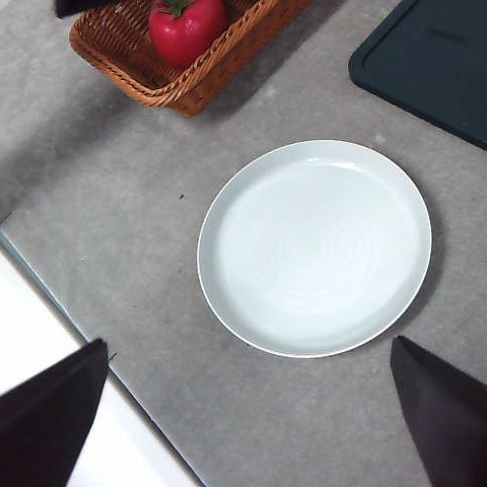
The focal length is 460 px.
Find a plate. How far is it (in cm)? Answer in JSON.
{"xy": [315, 249], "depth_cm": 37.2}
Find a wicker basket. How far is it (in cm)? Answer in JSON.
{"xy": [110, 36], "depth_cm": 52.1}
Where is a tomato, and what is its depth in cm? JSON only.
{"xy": [184, 25], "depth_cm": 45.0}
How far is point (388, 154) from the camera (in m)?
0.39
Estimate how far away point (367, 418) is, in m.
0.32
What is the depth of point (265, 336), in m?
0.35
